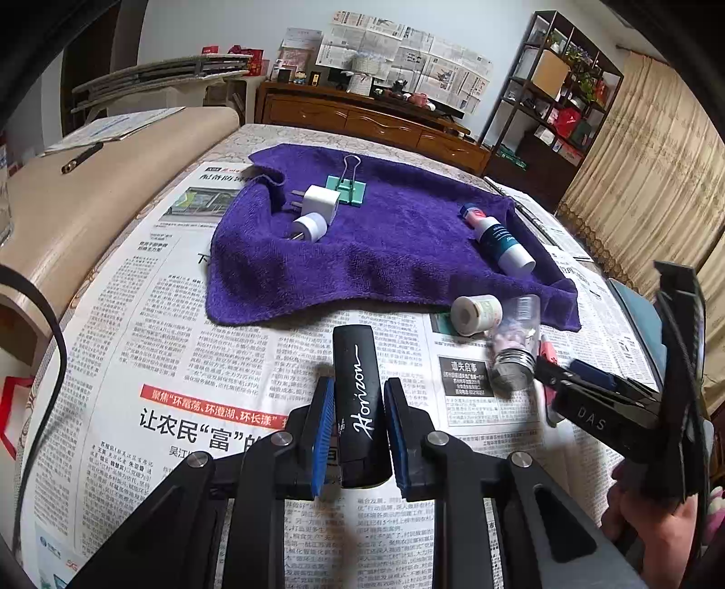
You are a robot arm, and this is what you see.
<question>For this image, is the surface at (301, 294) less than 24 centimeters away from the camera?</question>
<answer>Yes.</answer>
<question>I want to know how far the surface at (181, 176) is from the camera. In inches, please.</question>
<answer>10.0</answer>
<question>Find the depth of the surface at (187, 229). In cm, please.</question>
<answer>19.8</answer>
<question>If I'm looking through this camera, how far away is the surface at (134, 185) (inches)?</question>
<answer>7.2</answer>
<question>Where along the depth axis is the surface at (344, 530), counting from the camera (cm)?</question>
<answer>10.2</answer>
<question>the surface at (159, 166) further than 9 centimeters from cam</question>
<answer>Yes.</answer>
